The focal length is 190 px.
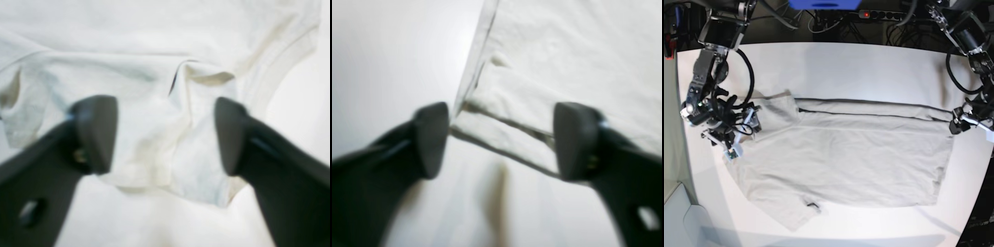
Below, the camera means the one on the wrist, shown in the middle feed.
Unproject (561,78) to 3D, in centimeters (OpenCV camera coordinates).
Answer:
(7.1, -4.9, 20.3)

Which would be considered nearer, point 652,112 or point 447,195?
point 447,195

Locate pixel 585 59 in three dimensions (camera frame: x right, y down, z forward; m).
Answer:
(0.102, -0.074, 0.213)

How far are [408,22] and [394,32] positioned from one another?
1.5cm

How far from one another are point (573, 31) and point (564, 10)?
0.086ft

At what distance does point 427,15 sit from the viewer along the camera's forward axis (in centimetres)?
17.5

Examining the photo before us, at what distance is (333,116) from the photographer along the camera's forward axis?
0.491ft

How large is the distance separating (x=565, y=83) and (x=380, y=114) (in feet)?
0.595

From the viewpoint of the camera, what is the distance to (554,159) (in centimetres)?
19.0

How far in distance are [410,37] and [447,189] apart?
0.138 m

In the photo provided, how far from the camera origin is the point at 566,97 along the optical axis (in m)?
0.200

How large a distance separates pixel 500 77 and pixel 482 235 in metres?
0.149

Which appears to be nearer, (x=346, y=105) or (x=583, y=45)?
(x=346, y=105)

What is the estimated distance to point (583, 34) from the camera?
21.6 cm

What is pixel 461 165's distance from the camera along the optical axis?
169 millimetres

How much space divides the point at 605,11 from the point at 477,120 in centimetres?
21.3

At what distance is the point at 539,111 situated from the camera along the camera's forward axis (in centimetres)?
19.1

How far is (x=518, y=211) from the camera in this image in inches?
6.96

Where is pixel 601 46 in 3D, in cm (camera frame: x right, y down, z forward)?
(12.6, -9.3, 22.1)

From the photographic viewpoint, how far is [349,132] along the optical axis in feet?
0.495
